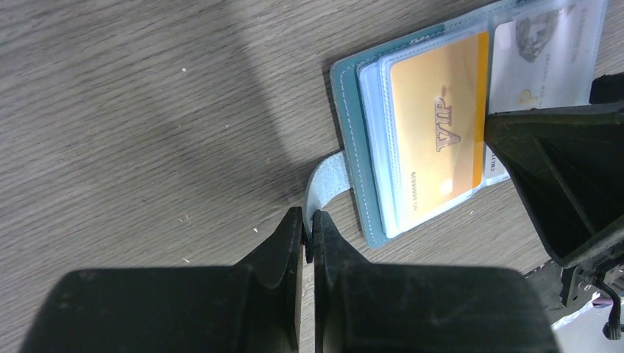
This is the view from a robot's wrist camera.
> In this image, how far are the gripper's fingertips from the card holder seen at x=360, y=73?
Estimated at 6.8 centimetres.
